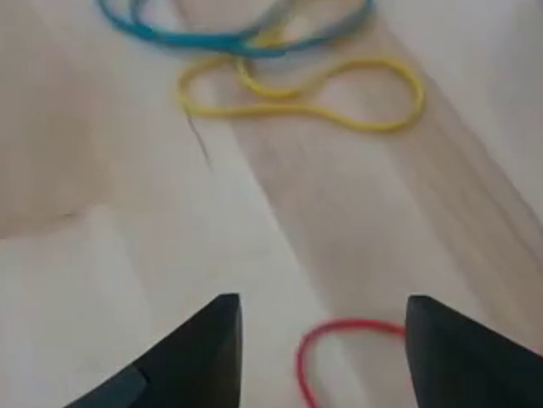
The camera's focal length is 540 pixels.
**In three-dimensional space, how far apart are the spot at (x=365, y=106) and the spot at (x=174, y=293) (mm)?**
Looks like 91 millimetres.

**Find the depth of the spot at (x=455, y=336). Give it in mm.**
It's 83 millimetres away.

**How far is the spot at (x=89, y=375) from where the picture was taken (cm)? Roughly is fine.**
Around 15 centimetres.

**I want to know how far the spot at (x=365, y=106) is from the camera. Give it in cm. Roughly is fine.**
19 centimetres or so.

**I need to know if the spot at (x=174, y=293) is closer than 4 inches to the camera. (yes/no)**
No

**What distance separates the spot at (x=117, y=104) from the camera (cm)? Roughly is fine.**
About 19 centimetres.

